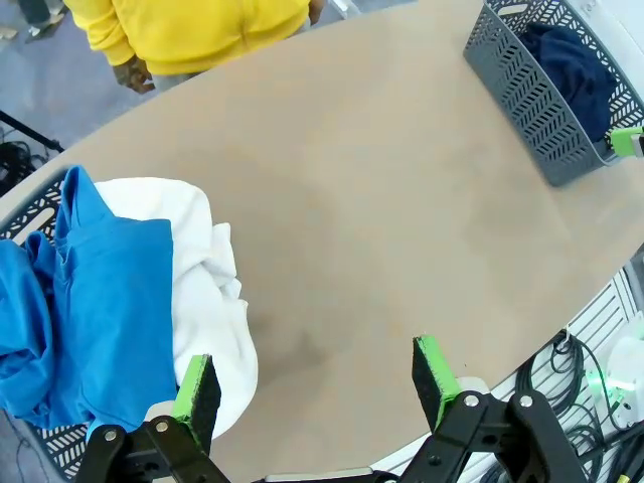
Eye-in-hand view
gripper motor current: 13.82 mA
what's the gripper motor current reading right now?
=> 13.82 mA
What's farther from the viewpoint: the blue cloth @ (96,302) or the bare table @ (382,191)?
=> the bare table
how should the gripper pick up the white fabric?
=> pinch a loose fold gently and lift slowly so it doesn't drag other clothes along.
Please give distance of the point @ (206,291) from the blue cloth @ (96,302). Report lengths in millimetres.
=> 123 millimetres
What's the depth to the point @ (206,291) (millimetres)?
=> 354 millimetres
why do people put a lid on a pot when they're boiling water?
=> the lid traps heat and steam, so the water boils faster and uses less energy.
Which would the camera see as farther away: the point at (218,290) or the point at (303,187)?
=> the point at (303,187)
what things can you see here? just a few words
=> clothes, baskets, a table, gripper arms, cables, a person
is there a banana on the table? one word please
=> no
